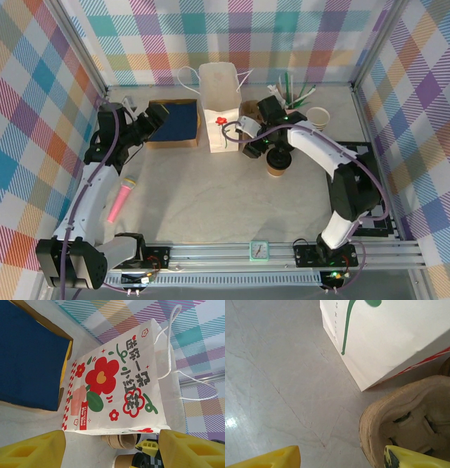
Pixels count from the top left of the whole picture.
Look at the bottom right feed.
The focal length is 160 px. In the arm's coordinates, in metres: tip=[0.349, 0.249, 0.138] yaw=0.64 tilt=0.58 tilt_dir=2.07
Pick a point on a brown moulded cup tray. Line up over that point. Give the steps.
Brown moulded cup tray: pixel (373, 426)
Where the gripper would land: (333, 431)
Offset right in the picture ≈ 0.030 m
Offset up in the picture ≈ 0.013 m
Picture right, in the arm's axes = (cos(yaw), sin(yaw)) = (cos(0.64), sin(0.64)) = (0.802, 0.597)
Picture up, in the arm's axes = (-sin(yaw), cos(yaw)) = (-0.597, 0.802)
Move = offset right × picture right + offset up × picture up = 0.030 × (0.802, 0.597) + 0.013 × (-0.597, 0.802) = (0.016, 0.028) m
New position = tip + move = (0.349, 0.249) + (0.016, 0.028) = (0.365, 0.277) m
Length of the move = √(0.016² + 0.028²) = 0.032 m
Lined up to begin with (within 0.02 m)? 0.032 ≥ 0.02, so no
